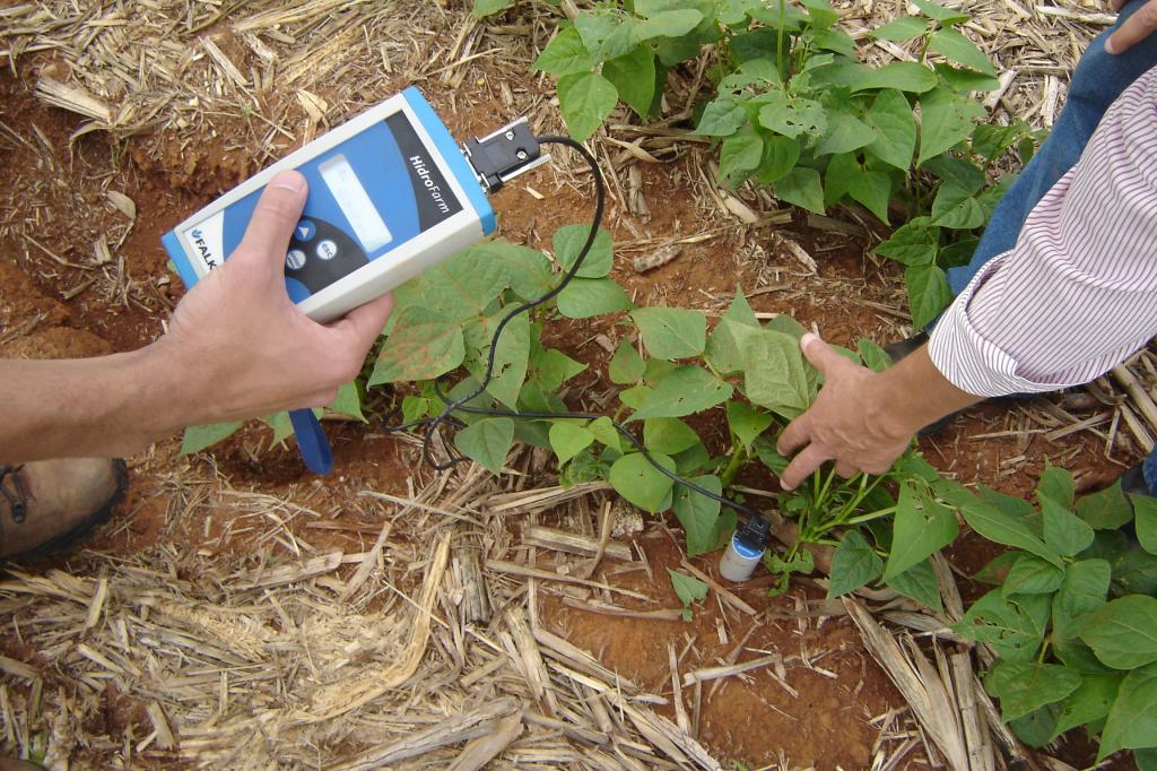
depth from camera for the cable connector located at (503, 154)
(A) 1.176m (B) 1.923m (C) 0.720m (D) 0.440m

(C)

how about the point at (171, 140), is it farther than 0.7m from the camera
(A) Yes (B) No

(A)

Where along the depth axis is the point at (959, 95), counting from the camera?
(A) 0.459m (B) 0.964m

(B)

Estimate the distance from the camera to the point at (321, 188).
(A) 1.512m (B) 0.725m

(B)

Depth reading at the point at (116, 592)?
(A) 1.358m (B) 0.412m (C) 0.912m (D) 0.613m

(C)

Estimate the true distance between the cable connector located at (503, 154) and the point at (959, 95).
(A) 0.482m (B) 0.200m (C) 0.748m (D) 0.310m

(A)

